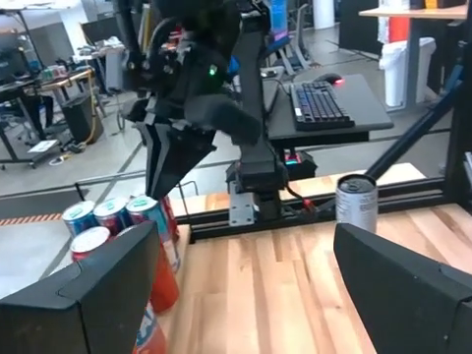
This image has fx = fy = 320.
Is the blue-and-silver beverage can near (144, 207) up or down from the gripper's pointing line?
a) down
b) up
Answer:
a) down
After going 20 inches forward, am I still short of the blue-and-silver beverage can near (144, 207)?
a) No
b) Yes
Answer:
a) No
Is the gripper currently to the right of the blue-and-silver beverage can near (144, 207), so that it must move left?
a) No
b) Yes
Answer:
b) Yes
